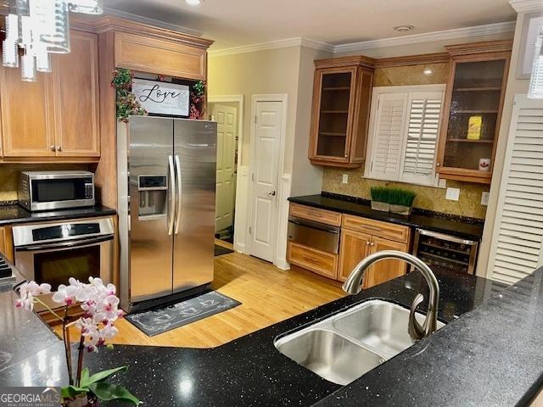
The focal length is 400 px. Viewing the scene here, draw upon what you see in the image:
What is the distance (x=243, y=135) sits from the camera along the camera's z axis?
527 centimetres

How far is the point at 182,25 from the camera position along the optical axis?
414 centimetres

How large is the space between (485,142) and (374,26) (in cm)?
151

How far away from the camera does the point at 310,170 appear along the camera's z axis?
16.1ft

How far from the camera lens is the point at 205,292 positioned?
159 inches

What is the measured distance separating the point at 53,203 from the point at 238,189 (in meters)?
2.60

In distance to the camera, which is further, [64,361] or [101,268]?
[101,268]

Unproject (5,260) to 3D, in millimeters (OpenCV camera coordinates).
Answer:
(-1360, 293, 2025)

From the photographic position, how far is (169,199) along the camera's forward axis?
3502 mm

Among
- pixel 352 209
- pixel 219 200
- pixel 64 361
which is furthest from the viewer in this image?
pixel 219 200

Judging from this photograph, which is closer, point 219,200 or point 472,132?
point 472,132

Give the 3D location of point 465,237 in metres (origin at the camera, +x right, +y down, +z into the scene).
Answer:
(1.65, 0.29, 3.38)

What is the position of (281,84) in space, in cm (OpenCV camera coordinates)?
(12, -142, 472)

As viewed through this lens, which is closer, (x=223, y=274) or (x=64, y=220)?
(x=64, y=220)

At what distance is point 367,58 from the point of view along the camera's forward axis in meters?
4.30

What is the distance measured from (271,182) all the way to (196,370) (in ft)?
12.6

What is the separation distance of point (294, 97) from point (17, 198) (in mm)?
2987

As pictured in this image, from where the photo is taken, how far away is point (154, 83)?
143 inches

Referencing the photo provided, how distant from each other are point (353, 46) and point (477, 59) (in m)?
1.56

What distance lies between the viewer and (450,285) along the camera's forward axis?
2.05 metres

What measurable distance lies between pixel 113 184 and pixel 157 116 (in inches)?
30.0

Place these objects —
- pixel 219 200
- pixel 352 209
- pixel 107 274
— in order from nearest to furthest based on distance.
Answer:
pixel 107 274 < pixel 352 209 < pixel 219 200

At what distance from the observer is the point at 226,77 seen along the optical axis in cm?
542
